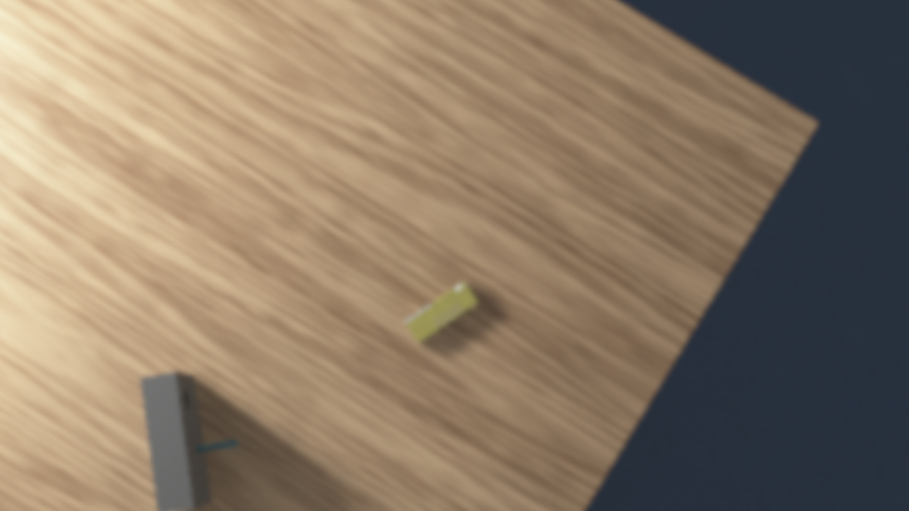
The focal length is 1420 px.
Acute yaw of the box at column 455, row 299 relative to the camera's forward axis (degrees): 57
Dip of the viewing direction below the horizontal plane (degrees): 84
